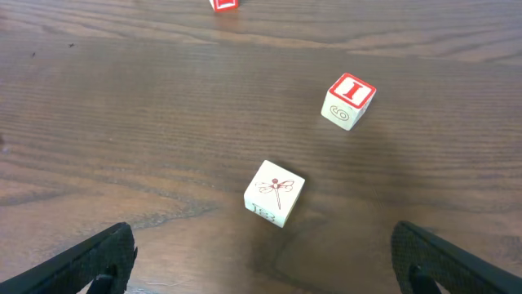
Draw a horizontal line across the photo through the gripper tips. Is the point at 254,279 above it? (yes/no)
no
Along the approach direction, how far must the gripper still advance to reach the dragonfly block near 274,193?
~6.9 centimeters
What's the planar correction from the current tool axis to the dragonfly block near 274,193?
1.0 centimeters right, 2.7 centimeters down
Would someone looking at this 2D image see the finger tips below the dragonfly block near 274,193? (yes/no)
yes
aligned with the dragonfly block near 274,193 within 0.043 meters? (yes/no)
yes
